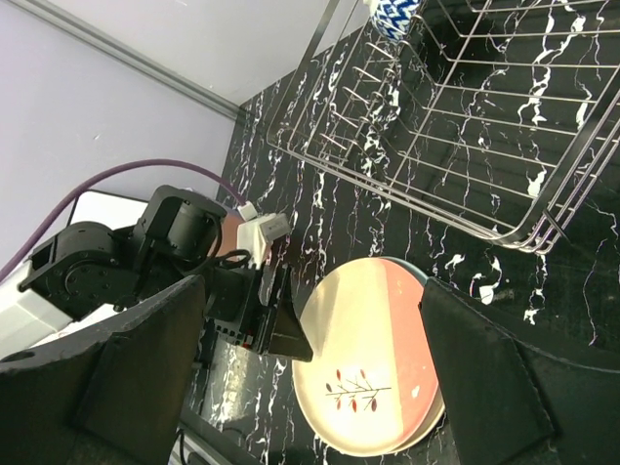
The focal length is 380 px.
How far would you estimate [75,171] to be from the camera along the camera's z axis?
30.13 inches

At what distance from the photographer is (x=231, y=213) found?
2.105 feet

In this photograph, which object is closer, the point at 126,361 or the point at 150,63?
the point at 126,361

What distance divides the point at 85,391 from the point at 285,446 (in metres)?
0.49

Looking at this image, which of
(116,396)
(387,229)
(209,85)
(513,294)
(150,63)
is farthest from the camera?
(209,85)

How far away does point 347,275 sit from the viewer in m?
0.47

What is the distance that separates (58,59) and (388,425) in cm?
87.3

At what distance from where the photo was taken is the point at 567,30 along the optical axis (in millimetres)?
369

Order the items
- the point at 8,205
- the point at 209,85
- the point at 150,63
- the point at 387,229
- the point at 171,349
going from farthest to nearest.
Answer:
1. the point at 209,85
2. the point at 150,63
3. the point at 8,205
4. the point at 387,229
5. the point at 171,349

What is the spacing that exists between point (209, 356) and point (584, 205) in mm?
644

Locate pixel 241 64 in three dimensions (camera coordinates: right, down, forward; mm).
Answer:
(-145, -356, 814)

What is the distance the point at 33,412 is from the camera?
6.1cm

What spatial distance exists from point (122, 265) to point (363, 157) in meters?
0.35

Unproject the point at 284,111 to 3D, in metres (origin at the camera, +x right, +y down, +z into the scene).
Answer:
(-0.051, -0.243, 0.775)

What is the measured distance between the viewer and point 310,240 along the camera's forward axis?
1.927 feet

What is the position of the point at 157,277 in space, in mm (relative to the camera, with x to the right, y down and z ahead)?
(-147, 44, 368)

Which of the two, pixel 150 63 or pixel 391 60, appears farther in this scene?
pixel 150 63

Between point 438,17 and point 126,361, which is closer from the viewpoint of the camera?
point 126,361

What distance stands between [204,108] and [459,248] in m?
0.76

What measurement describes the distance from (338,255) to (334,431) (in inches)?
8.64

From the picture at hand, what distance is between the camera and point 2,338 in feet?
1.05

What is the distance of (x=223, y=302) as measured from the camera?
15.96 inches

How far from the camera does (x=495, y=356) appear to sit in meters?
0.09
